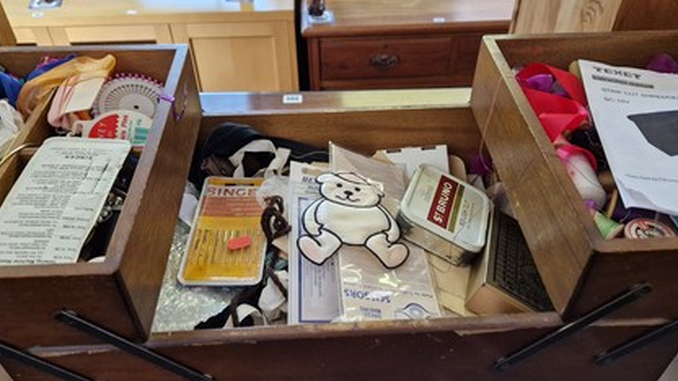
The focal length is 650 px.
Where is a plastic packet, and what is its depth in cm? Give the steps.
Pixel: (369, 269)
Edges: (362, 155), (396, 319)
Apparent size = √((396 - 362)² + (319 - 155)²) = 167 px
Physical size ≈ 13.2 cm
Distance from the camera = focal length · physical size / apparent size = 650 · 13.2 / 167 = 51.4 cm
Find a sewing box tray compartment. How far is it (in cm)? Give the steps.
Pixel: (341, 349)
Edges: (4, 363), (659, 319)
Apparent size = √((659 - 4)² + (363 - 319)²) = 656 px
Physical size ≈ 48.3 cm
Distance from the camera = focal length · physical size / apparent size = 650 · 48.3 / 656 = 47.9 cm
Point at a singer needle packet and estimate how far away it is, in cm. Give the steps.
Pixel: (225, 235)
Edges: (215, 285), (237, 179)
Apparent size = √((237 - 215)² + (285 - 179)²) = 108 px
Physical size ≈ 9.2 cm
Distance from the camera = focal length · physical size / apparent size = 650 · 9.2 / 108 = 55.4 cm
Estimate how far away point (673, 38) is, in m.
0.556
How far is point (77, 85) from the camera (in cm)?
54.0
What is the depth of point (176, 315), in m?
0.512
